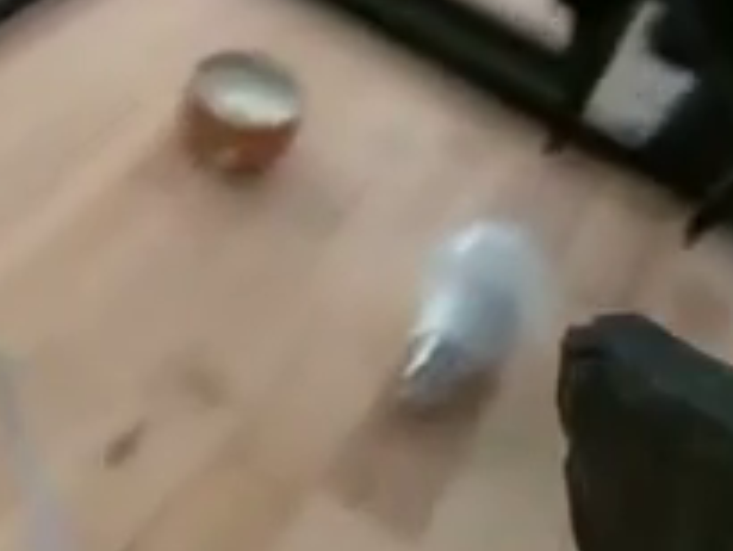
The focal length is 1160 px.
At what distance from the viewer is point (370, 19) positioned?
73.0 centimetres

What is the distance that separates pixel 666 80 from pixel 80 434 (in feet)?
1.55

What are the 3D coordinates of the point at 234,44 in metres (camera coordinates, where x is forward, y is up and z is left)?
(0.669, 0.135, 0.079)

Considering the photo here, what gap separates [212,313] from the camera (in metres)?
0.52

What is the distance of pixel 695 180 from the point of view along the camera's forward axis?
0.72 metres

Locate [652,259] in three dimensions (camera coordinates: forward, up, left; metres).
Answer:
(0.666, 0.011, -0.151)

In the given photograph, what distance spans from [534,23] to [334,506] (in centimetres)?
42.0

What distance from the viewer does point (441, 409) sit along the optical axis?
0.53 m

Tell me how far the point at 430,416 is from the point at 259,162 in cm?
15.6

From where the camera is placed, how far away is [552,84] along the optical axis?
0.73m

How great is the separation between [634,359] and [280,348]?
426 mm

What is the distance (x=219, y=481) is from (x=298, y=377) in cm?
6.9

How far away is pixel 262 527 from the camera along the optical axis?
45.1 cm

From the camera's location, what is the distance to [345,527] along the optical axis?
46.5 centimetres

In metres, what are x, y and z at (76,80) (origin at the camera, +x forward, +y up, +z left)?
(0.593, 0.103, 0.154)

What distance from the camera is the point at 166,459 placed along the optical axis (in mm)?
454

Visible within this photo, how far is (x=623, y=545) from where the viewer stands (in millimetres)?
97
